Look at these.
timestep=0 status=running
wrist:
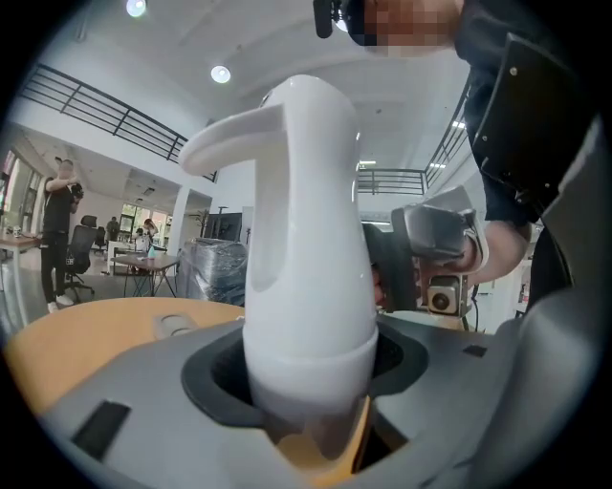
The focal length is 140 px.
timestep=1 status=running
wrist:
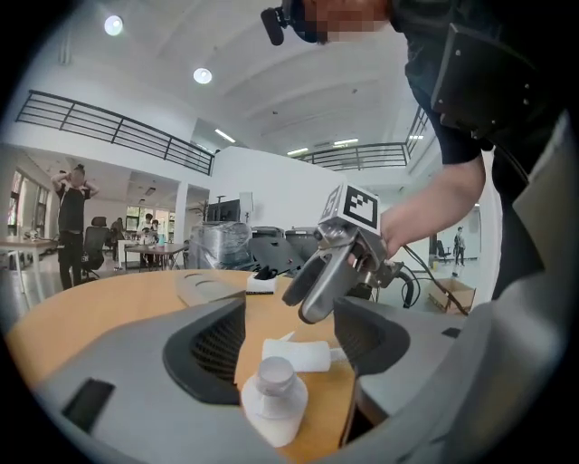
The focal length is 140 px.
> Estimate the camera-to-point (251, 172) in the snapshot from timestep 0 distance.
About 11.8 feet
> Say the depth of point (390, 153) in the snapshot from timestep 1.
About 12.0 feet
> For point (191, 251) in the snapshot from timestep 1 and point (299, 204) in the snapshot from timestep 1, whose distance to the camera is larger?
Point (299, 204) in the snapshot from timestep 1
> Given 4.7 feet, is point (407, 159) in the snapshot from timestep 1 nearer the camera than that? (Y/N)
N
